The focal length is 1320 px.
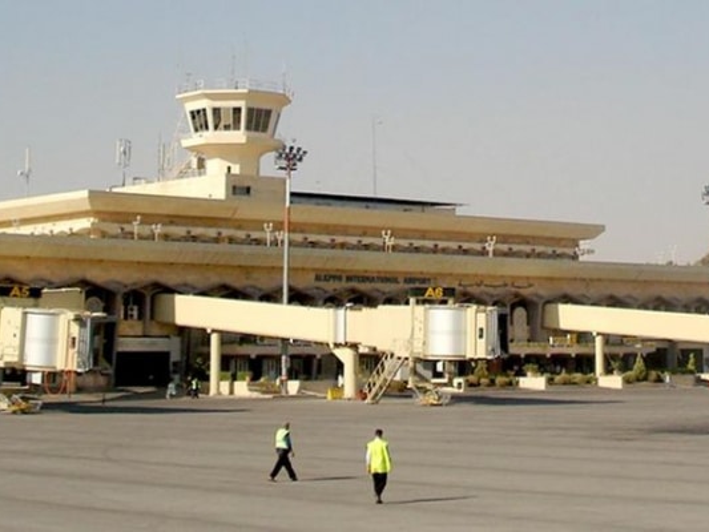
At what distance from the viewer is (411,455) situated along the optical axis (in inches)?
1589

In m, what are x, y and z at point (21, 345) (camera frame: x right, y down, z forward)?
(-15.05, 3.58, 59.07)

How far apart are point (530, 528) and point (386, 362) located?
47.6 meters

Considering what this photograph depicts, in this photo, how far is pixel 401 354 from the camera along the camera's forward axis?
70.5m

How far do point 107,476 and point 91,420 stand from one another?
23.0m

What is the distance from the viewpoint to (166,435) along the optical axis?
47.4 meters

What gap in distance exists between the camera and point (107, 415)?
59692 mm

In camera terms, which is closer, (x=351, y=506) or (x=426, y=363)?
(x=351, y=506)

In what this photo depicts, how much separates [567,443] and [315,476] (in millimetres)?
13124

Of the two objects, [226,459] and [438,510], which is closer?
[438,510]

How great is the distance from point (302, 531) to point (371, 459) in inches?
172

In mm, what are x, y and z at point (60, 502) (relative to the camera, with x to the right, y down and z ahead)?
(-6302, 5064, 28011)

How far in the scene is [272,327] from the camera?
77382 mm

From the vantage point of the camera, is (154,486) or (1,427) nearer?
(154,486)

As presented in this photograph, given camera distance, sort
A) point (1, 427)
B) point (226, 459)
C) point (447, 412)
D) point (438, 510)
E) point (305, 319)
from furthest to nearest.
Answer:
point (305, 319)
point (447, 412)
point (1, 427)
point (226, 459)
point (438, 510)

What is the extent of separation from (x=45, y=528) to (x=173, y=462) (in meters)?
13.5

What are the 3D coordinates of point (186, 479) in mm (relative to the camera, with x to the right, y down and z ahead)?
(-4220, 5378, 33004)

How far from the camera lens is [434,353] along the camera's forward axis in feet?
227

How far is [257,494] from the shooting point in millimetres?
30006

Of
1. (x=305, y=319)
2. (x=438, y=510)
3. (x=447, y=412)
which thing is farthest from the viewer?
(x=305, y=319)

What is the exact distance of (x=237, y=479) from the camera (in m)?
33.1

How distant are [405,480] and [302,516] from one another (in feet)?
24.0

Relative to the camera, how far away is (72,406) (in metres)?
67.9
